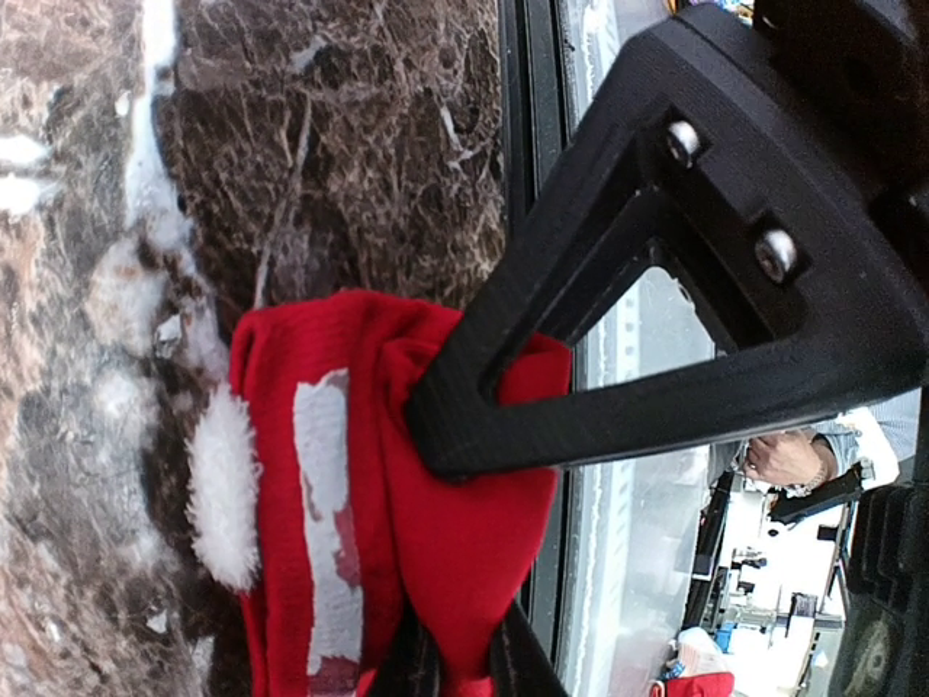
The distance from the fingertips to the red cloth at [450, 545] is 3 cm.
